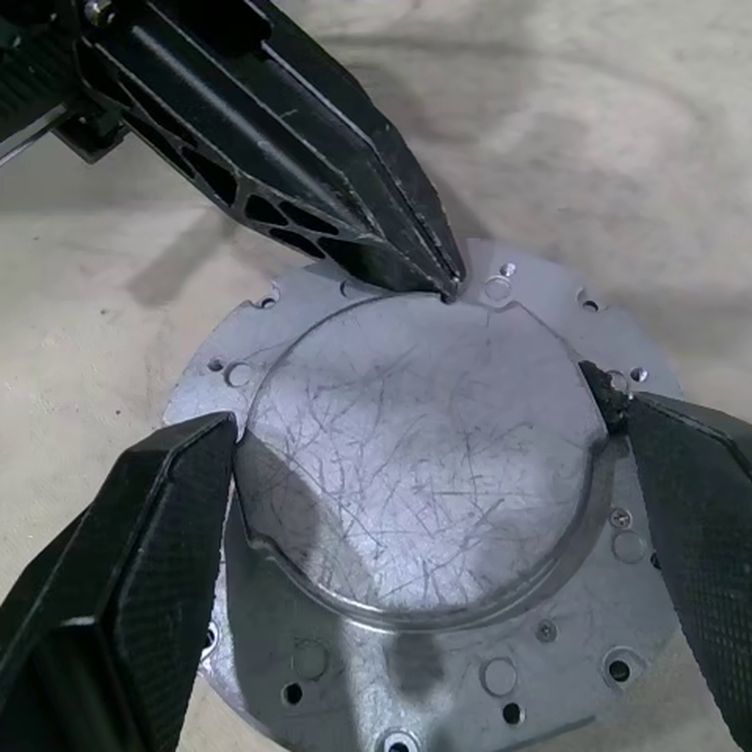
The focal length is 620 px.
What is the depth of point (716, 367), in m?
0.147
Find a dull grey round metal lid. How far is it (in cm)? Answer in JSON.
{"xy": [422, 431], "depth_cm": 9.9}
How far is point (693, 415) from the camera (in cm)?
8.4
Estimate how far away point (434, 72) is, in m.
0.200
